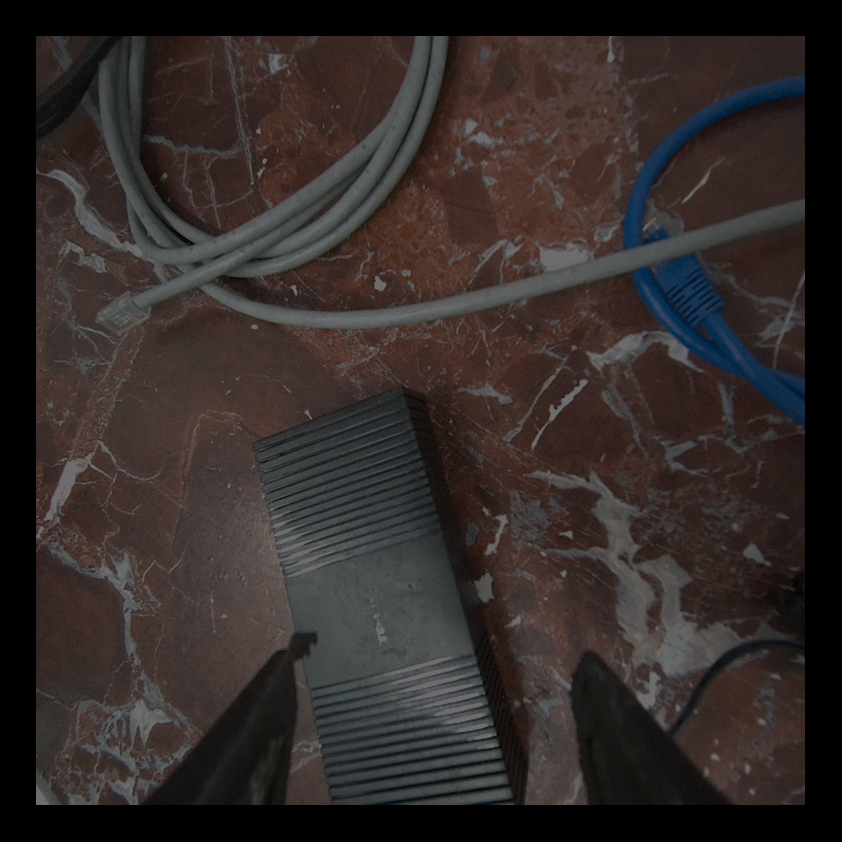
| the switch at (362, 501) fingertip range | 2.8 inches |
